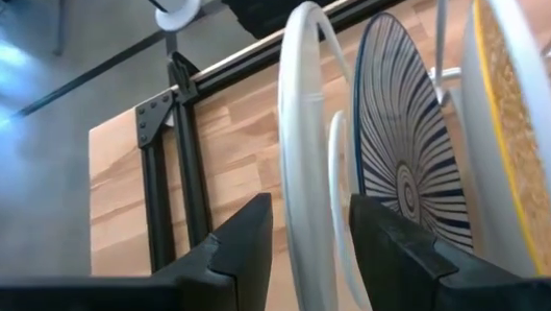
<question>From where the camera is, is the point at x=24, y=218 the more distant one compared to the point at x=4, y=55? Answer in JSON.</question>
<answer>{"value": false}</answer>
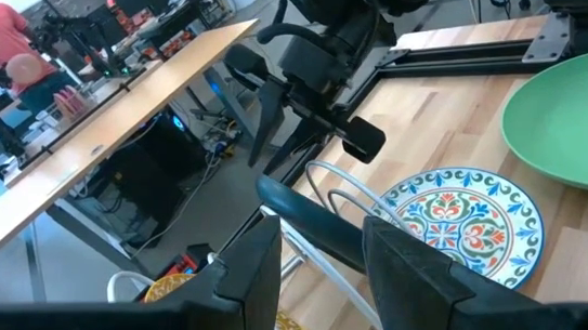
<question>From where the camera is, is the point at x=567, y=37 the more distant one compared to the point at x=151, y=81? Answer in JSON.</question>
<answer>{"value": false}</answer>
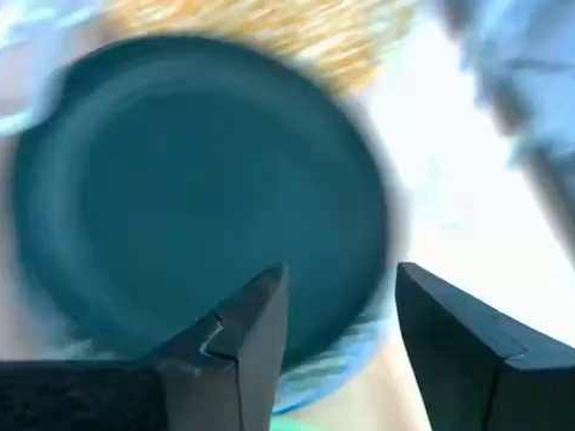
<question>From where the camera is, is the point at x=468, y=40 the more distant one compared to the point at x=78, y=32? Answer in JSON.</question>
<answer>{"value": true}</answer>
